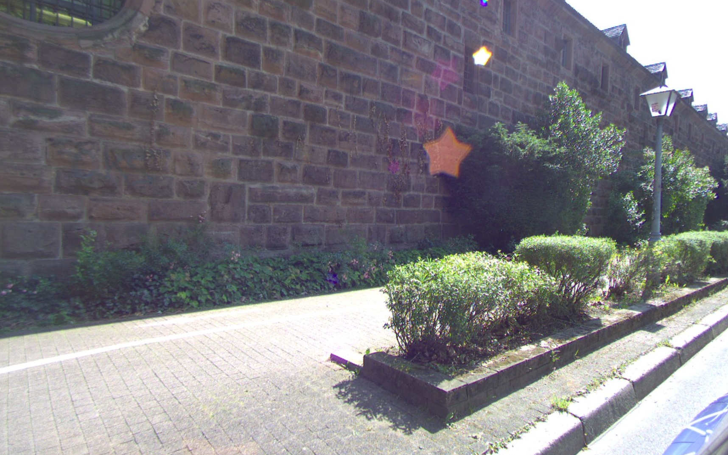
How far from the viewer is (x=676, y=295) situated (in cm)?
613

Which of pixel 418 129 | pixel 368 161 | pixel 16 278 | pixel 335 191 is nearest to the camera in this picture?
pixel 16 278

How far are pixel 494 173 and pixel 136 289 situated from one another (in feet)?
27.5

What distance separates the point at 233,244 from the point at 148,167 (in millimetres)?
1861

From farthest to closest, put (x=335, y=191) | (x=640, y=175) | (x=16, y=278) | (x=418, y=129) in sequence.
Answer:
(x=640, y=175) → (x=418, y=129) → (x=335, y=191) → (x=16, y=278)

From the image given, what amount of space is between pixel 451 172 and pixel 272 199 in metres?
5.31

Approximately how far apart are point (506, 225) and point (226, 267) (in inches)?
292

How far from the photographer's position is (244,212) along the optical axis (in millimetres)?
7569

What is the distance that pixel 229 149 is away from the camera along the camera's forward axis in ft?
23.9

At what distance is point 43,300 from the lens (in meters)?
5.21

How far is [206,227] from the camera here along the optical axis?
711cm

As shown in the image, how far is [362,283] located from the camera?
7508 mm

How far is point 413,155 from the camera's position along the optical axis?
34.2ft

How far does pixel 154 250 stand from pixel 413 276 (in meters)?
4.55

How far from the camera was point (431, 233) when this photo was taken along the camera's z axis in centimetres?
1070

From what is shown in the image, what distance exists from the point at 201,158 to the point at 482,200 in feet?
22.9

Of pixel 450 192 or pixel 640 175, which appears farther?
pixel 640 175

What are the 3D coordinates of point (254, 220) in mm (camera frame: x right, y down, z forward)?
(-2008, -131, 7718)

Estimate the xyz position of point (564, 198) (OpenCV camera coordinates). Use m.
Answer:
(5.94, -0.82, 12.50)

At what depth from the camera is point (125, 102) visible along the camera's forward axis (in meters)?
6.22

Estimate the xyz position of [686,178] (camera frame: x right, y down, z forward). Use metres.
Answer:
(13.73, -2.00, 18.00)

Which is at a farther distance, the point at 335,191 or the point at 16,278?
the point at 335,191

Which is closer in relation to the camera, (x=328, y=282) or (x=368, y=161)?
(x=328, y=282)
